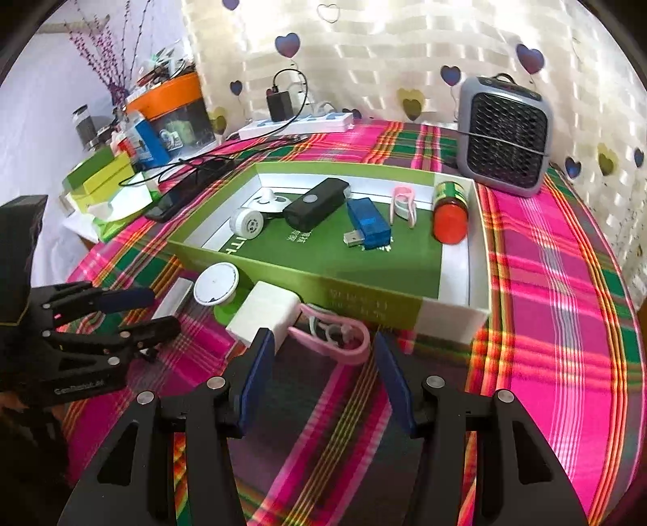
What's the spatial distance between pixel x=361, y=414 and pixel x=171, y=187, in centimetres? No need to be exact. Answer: The distance is about 44 centimetres.
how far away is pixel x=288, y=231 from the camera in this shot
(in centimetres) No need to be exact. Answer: Roughly 22 centimetres from the viewpoint.
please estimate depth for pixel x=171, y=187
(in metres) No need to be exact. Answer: Close to 0.37 metres.
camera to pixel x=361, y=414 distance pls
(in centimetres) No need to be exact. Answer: Pixel x=361, y=414 sits about 11 centimetres away.
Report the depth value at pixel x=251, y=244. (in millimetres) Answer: About 214 millimetres from the camera.
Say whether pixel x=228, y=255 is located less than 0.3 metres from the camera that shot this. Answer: Yes
